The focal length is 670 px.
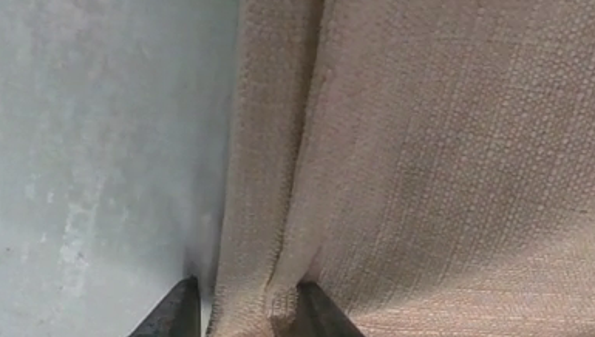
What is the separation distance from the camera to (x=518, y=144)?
0.124 meters

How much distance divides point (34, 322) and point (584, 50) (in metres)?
0.129

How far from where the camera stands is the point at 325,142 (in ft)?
0.403

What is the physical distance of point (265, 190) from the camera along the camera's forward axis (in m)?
0.128

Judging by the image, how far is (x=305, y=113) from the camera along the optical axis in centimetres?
12.0

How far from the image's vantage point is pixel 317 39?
11.2 centimetres

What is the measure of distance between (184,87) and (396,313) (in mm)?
71

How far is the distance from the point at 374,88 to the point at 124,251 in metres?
0.063

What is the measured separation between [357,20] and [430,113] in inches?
0.90

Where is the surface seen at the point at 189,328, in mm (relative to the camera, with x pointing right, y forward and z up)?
(-20, 117, -29)

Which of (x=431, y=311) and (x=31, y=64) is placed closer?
(x=31, y=64)

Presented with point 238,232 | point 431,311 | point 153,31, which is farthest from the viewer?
point 431,311

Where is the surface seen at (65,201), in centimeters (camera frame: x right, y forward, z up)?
(-4.7, 13.1, -0.7)

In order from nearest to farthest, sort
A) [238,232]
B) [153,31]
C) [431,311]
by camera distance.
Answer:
1. [153,31]
2. [238,232]
3. [431,311]

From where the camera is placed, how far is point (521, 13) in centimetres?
11.2

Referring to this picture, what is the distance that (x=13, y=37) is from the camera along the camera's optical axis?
4.30 inches

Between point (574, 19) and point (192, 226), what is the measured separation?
8.0 centimetres

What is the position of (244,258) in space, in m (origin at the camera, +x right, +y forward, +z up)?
(-0.011, 0.135, -0.019)

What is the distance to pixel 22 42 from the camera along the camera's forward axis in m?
0.110

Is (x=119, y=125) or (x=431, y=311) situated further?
(x=431, y=311)

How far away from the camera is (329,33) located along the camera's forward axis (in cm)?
11.1

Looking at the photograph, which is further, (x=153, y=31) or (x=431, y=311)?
(x=431, y=311)

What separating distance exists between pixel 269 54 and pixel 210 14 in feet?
0.038
